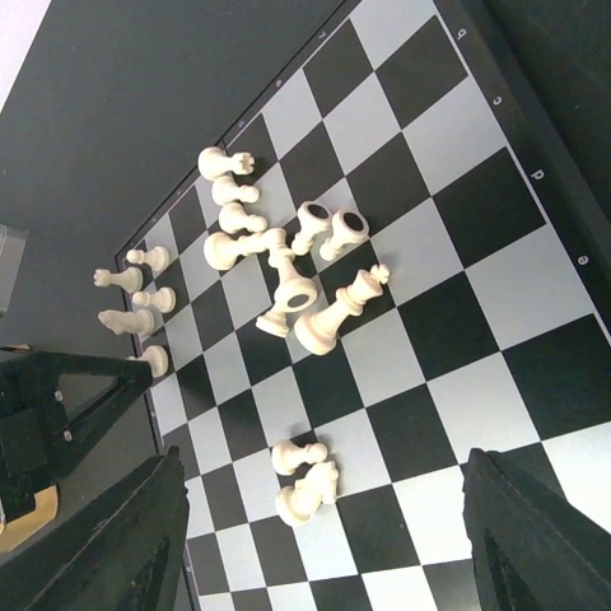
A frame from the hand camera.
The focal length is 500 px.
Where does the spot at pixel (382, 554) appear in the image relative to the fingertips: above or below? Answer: below
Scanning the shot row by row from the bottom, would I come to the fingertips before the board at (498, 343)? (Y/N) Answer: Y
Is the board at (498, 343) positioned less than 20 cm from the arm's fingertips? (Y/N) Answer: Y
